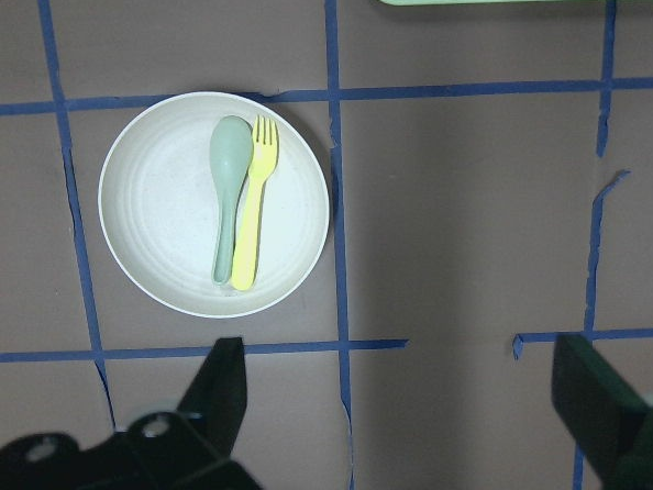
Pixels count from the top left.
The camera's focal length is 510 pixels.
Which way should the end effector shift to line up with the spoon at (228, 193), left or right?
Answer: Left
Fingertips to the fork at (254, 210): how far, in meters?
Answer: Approximately 0.319 m
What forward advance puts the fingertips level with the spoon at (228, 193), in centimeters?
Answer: Approximately 30.5 cm
